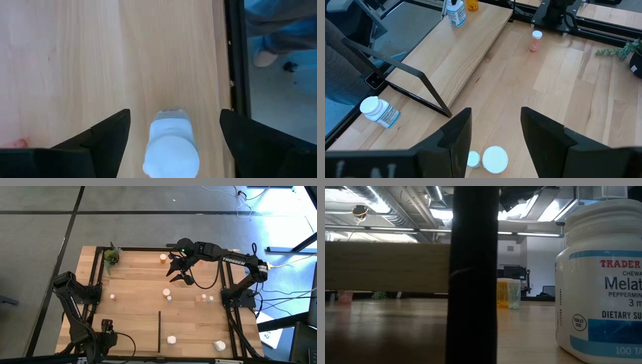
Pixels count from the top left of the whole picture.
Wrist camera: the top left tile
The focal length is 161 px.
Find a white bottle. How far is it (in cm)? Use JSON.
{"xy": [171, 151], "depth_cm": 11.4}
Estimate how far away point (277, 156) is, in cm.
6.1
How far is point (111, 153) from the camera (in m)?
0.082
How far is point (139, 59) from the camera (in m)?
0.199
